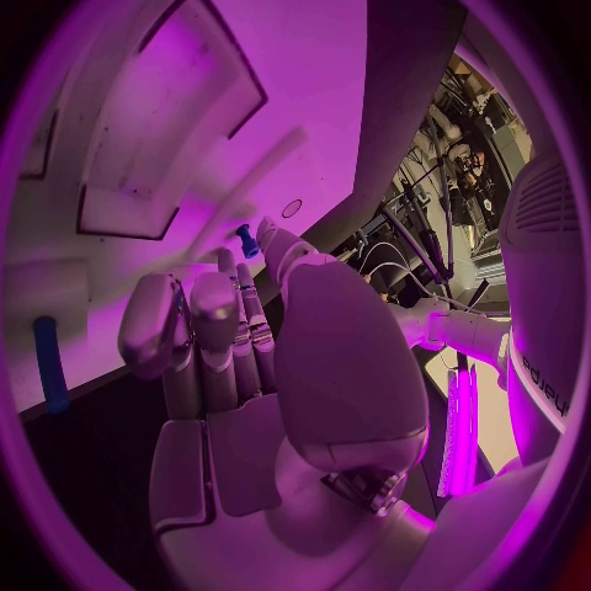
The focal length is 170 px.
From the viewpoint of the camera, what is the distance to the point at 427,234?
50.5 cm

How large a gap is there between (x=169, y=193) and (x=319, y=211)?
7.57 inches

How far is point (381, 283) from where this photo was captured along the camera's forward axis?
142.1cm

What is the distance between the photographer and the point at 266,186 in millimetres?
104

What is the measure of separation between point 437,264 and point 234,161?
756 millimetres

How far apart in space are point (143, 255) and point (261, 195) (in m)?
0.09

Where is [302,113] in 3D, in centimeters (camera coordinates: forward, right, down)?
(7.2, 0.6, -8.2)

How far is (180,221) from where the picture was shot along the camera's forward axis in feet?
0.28

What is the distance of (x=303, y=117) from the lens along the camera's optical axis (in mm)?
75

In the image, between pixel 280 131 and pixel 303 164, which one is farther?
pixel 303 164

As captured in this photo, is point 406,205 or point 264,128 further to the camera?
point 406,205

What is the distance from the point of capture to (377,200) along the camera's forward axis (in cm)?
37.3

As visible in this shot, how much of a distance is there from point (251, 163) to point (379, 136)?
0.15m

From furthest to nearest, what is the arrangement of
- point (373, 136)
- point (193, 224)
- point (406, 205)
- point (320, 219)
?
point (406, 205) → point (320, 219) → point (373, 136) → point (193, 224)

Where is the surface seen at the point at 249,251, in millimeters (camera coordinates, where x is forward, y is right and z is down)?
(123, -32, -26)

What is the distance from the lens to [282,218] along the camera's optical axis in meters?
0.16

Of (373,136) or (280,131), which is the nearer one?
(280,131)

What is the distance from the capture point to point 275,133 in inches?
2.95

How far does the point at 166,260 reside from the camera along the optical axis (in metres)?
0.10

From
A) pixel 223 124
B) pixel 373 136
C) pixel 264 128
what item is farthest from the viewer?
pixel 373 136

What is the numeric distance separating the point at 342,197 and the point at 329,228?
107 mm

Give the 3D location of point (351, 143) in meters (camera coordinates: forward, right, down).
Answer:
(0.120, 0.054, -0.109)

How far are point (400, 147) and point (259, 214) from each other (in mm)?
230
